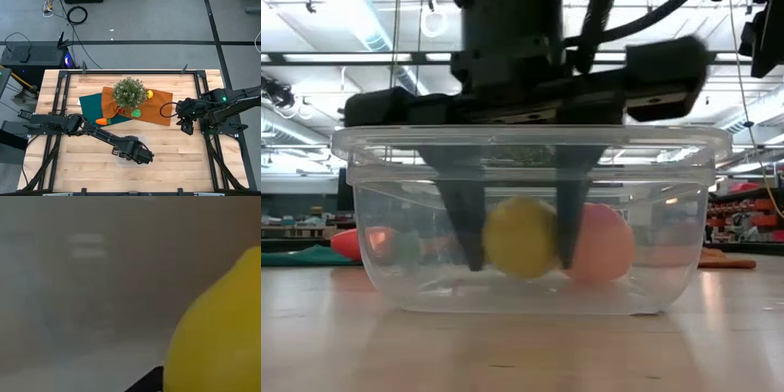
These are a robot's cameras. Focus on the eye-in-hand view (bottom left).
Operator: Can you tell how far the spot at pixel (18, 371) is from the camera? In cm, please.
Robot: 13.4 cm
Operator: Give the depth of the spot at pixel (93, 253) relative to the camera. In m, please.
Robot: 0.117 m
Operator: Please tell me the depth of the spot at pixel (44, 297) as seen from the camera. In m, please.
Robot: 0.124 m
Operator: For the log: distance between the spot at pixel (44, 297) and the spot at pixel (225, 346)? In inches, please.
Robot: 2.5 in
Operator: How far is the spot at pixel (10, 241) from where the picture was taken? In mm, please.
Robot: 120 mm
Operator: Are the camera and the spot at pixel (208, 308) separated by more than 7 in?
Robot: no
